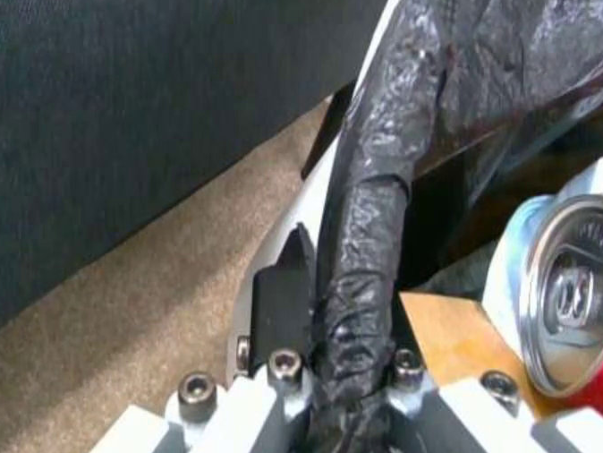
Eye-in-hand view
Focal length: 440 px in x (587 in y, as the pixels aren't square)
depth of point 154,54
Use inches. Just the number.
7.3
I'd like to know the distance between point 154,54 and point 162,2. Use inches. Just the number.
0.7
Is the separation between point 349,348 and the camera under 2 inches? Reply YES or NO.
NO.
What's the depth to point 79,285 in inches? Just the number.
16.9
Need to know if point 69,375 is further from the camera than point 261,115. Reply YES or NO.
YES.
